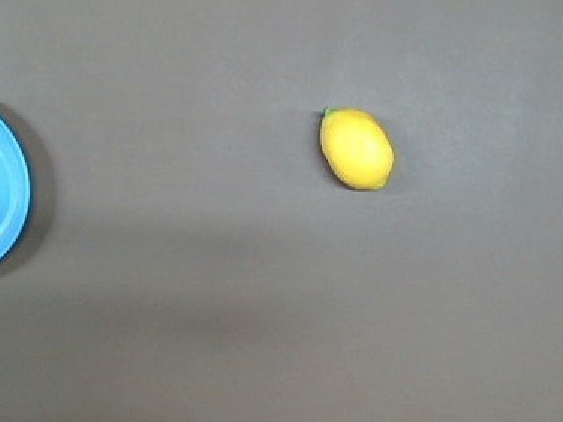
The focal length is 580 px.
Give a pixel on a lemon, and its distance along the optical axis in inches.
357,150, 21 in

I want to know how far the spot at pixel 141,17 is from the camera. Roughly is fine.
About 24 in.

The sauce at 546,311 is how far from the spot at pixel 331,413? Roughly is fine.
Not found.

